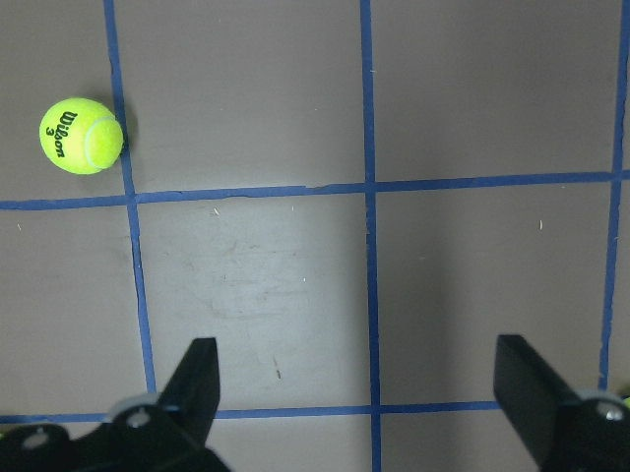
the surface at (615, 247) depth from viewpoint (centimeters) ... 46
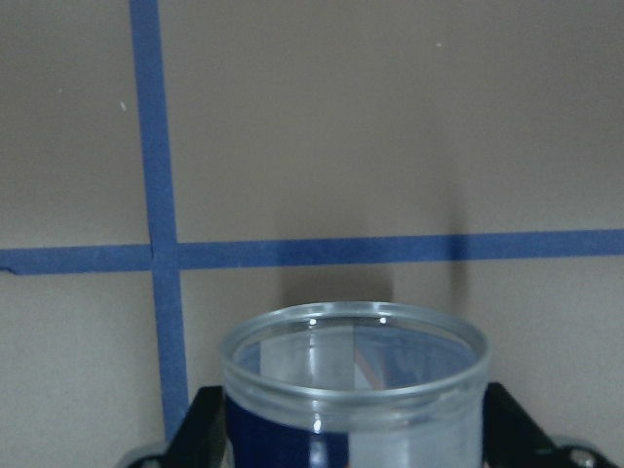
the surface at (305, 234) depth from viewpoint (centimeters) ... 17
